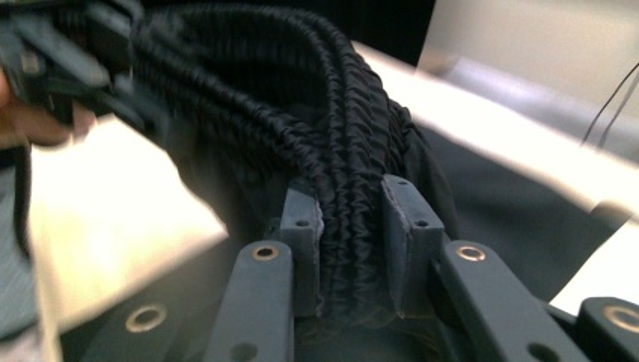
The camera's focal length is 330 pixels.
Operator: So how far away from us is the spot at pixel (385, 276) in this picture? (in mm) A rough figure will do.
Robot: 96
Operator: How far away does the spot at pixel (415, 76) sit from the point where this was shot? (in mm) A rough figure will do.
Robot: 623
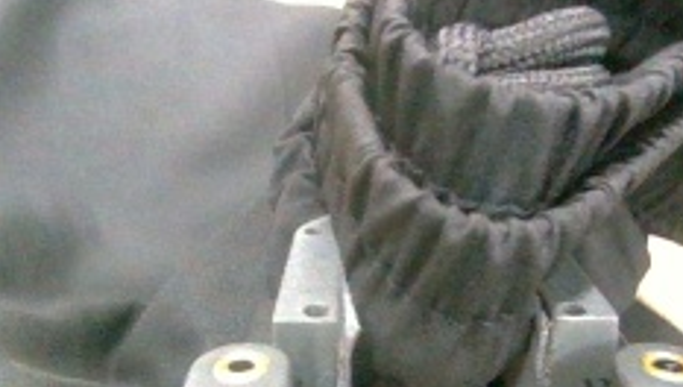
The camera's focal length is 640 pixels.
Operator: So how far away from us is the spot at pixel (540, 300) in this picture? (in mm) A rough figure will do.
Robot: 77
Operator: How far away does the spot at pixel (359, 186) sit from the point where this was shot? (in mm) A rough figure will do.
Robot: 79
